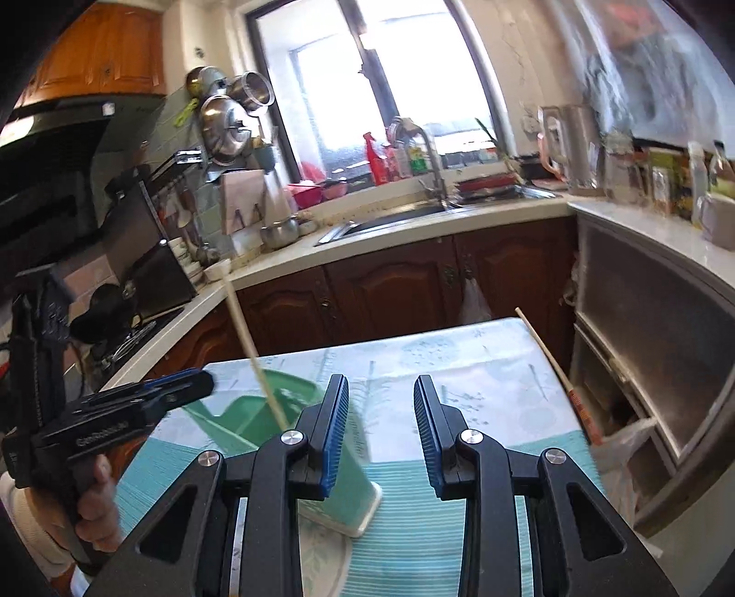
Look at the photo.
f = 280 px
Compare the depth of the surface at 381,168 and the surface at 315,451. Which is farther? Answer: Measured from the camera, the farther of the surface at 381,168 and the surface at 315,451 is the surface at 381,168.
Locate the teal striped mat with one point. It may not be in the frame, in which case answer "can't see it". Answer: 413,514
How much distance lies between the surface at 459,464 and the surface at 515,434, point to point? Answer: The 3D distance between the surface at 459,464 and the surface at 515,434 comes to 206 mm.
